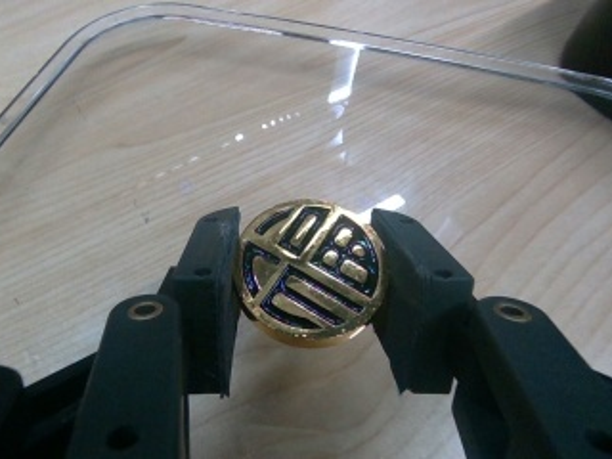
camera to the gold knob distance pls
8.8 cm
Is the gold knob's width under 6 cm? (yes/no)
yes
